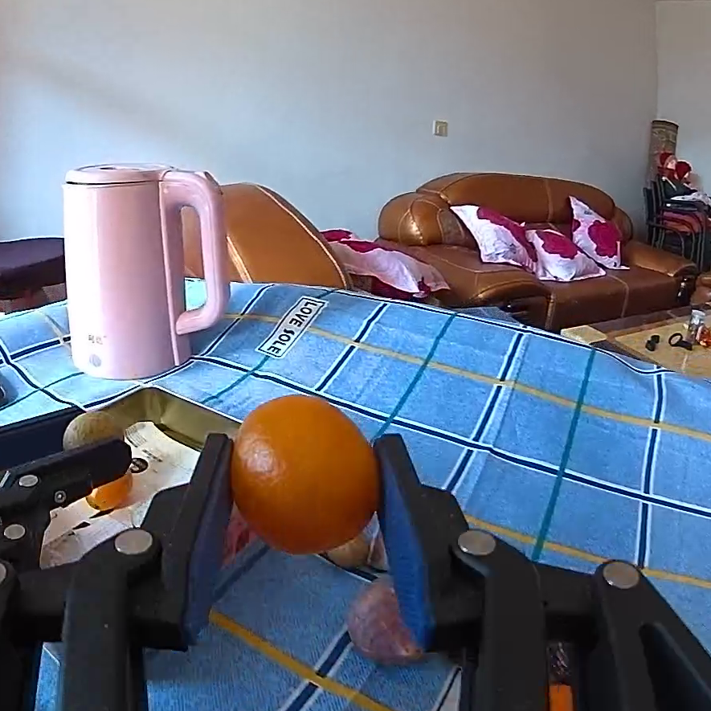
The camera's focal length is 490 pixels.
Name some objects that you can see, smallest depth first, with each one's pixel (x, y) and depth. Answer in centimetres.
pink electric kettle: [128, 318], 48.5 cm
brown leather sofa: [269, 240], 130.6 cm
pink and white pillow: [389, 271], 156.6 cm
pink and white pillow: [500, 239], 223.7 cm
pink and white pillow: [560, 259], 231.5 cm
brown leather sofa: [422, 220], 246.5 cm
pink and white pillow: [599, 238], 264.6 cm

